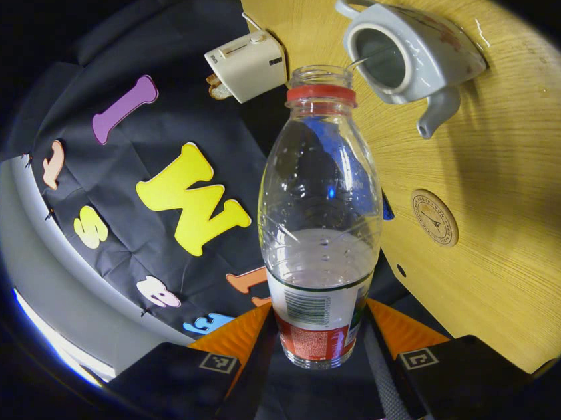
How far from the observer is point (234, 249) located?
72.0cm

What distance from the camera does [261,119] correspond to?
0.586 metres

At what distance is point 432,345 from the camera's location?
54mm

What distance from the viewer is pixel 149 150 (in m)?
0.607

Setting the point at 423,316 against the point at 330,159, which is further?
the point at 423,316

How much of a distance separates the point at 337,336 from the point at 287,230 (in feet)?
0.259

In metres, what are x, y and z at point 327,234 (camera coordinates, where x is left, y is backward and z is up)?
(-0.018, -0.080, -0.011)

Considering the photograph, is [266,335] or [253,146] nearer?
[266,335]

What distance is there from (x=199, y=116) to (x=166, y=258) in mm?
601

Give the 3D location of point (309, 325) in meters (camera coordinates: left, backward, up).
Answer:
(-0.012, -0.095, -0.069)

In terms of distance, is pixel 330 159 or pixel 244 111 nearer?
pixel 330 159

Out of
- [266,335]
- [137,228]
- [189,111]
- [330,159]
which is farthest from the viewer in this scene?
[137,228]

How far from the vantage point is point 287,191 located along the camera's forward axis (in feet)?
0.268

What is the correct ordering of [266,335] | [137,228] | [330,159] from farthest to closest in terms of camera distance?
[137,228] → [266,335] → [330,159]

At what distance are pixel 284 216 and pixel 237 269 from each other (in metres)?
0.720

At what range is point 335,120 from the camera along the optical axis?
77mm

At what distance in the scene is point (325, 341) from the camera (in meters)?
0.099

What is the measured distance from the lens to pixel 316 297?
87 mm

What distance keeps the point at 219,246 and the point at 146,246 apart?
1.125 feet

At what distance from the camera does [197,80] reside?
1.785ft

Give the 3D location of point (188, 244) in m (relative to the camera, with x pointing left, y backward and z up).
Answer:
(0.335, -0.710, -0.134)

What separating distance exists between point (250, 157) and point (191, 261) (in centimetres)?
48.7
